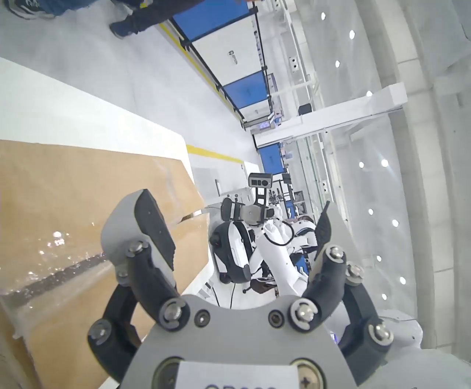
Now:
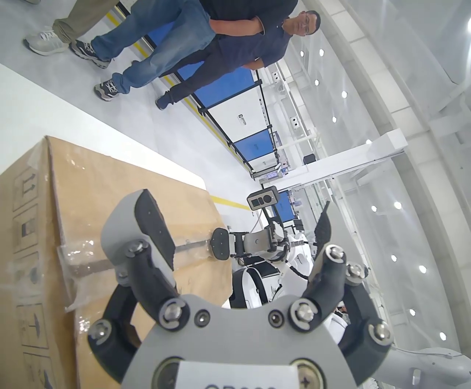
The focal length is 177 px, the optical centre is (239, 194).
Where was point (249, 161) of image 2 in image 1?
[240, 109]
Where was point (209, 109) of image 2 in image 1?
[193, 43]
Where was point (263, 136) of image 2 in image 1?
[257, 80]
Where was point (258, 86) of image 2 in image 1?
[253, 15]
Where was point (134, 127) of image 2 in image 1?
[102, 67]
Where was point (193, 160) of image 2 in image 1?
[177, 108]
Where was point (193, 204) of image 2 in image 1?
[162, 182]
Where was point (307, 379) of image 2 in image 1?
on the gripper
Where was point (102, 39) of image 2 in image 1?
out of view
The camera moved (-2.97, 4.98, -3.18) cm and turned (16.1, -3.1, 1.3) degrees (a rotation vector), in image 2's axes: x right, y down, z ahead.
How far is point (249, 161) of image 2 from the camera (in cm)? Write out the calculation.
Same point in image 1: (240, 109)
Lens distortion: small
Corrected for the turn = (240, 109) rotated by (-16.1, 3.1, -1.3) degrees = (248, 164)
Disparity in y = 164 - 161 = 3 px, too small to triangulate
Estimated depth ~ 511.9 cm
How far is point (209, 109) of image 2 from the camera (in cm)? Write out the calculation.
Same point in image 1: (193, 43)
Lens distortion: too large to triangulate
Estimated depth ~ 305.1 cm
